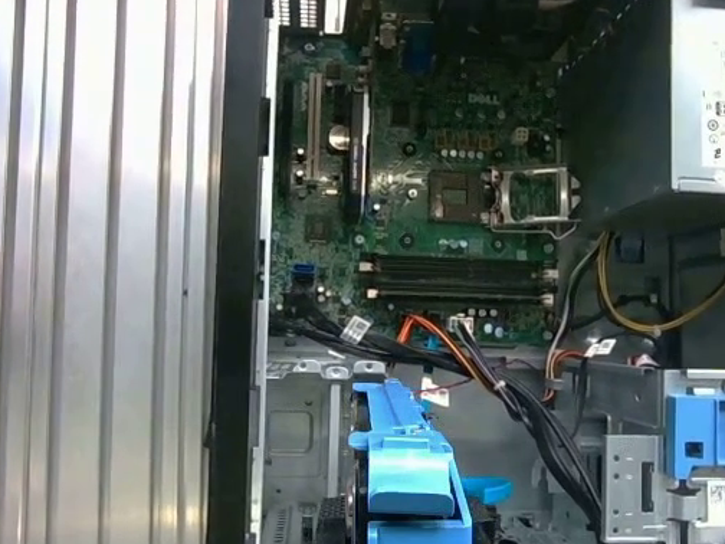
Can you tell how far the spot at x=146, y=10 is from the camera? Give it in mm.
482 mm
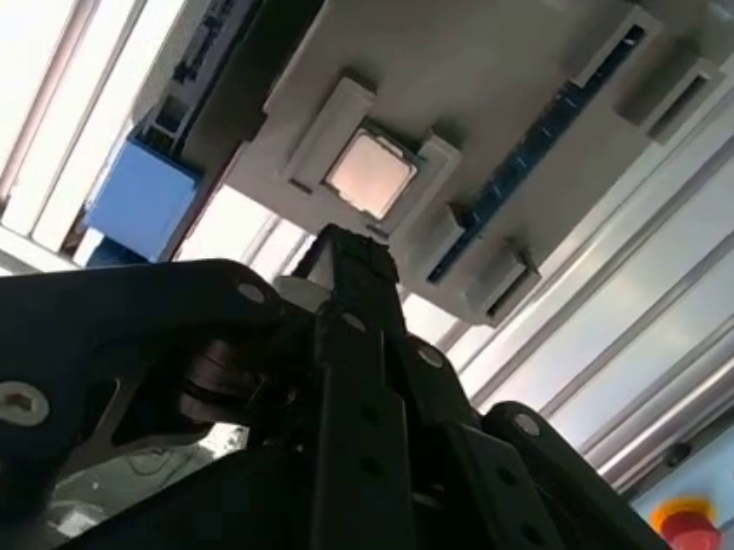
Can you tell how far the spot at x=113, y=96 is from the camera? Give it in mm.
313 mm
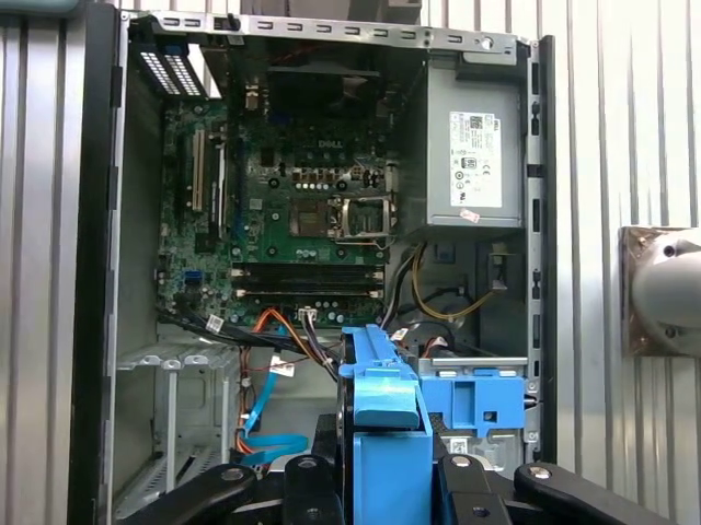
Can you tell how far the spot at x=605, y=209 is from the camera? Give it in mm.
531 mm
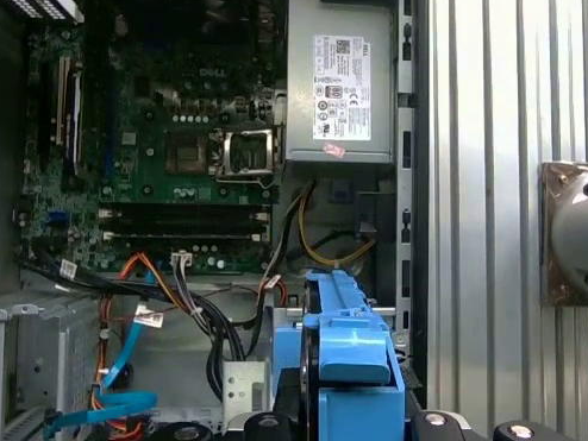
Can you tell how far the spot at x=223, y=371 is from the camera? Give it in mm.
334 mm
